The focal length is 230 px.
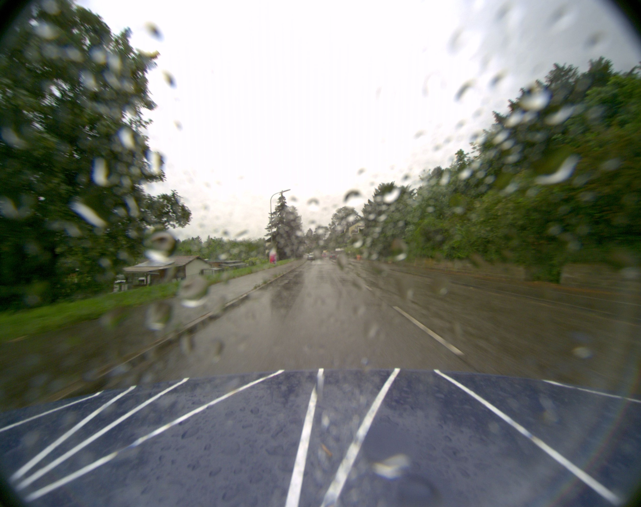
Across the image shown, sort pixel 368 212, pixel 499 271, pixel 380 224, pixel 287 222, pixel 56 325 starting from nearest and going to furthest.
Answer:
pixel 56 325, pixel 499 271, pixel 380 224, pixel 368 212, pixel 287 222

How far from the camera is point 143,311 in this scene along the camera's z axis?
633cm

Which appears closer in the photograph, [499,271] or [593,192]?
[593,192]

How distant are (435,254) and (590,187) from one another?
11349 millimetres

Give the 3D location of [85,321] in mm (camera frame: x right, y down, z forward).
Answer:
(-5106, 1406, 4858)

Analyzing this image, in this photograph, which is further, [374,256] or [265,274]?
[374,256]

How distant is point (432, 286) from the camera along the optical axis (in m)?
11.0

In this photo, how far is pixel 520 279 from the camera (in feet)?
34.7

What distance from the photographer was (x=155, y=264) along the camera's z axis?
22025 millimetres

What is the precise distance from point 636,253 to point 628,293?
1.22 m

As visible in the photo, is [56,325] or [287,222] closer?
[56,325]

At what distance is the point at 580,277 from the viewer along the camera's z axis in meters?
8.14

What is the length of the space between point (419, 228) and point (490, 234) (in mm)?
8882

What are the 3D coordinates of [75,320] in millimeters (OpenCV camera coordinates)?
(-5172, 1350, 4724)

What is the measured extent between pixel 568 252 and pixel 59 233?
1692 centimetres

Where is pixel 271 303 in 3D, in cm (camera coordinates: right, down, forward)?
(-174, 163, 777)

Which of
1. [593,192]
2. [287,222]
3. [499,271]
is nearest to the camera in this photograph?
[593,192]

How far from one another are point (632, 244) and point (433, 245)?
1226 centimetres

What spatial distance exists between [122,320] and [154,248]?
9394 millimetres

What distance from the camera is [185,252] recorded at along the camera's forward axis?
31175 millimetres

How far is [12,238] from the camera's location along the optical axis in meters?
5.97

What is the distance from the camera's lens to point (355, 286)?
11.0 meters

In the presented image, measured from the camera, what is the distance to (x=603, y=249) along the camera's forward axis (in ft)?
24.9
